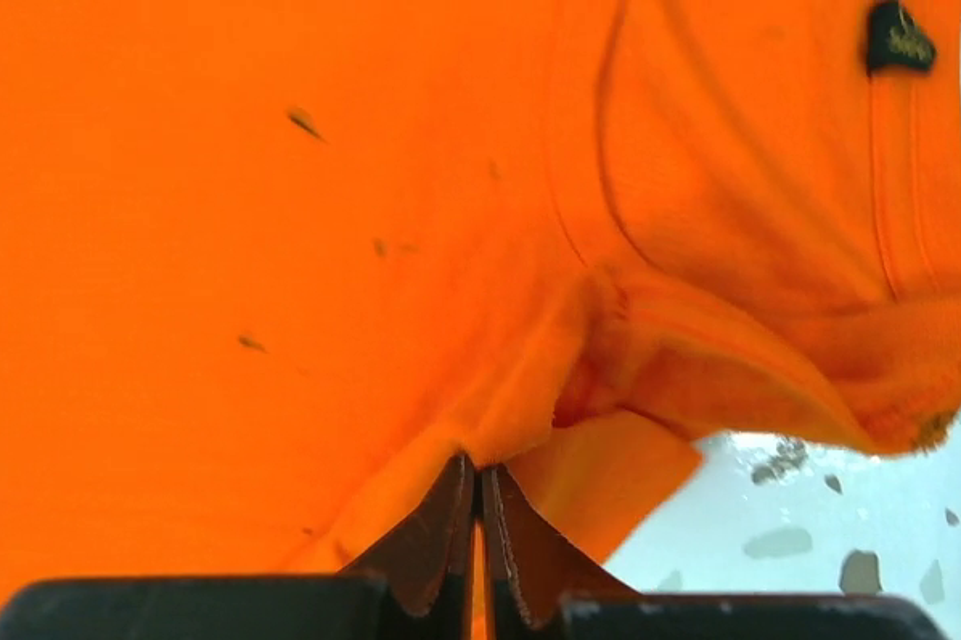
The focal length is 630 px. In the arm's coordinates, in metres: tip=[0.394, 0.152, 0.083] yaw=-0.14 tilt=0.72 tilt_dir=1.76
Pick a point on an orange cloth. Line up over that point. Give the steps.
Orange cloth: at (290, 250)
Spot straight below the gripper: (510, 436)
Offset right in the image: about -0.087 m
Offset up in the image: about 0.052 m
Image right, in the arm's axes = (cos(yaw), sin(yaw)) = (cos(-0.14), sin(-0.14)) = (0.990, -0.140)
Image up, in the arm's axes = (-sin(yaw), cos(yaw)) = (0.140, 0.990)
Move = offset right * image right + offset up * image up = -0.087 * (0.990, -0.140) + 0.052 * (0.140, 0.990) = (-0.079, 0.064) m
Target = tip + move = (0.394, 0.152) + (-0.079, 0.064) = (0.315, 0.216) m
Distance to move = sqrt((-0.079)^2 + 0.064^2) = 0.102 m
Lined up already (within 0.02 m)? 0.102 >= 0.02, so no
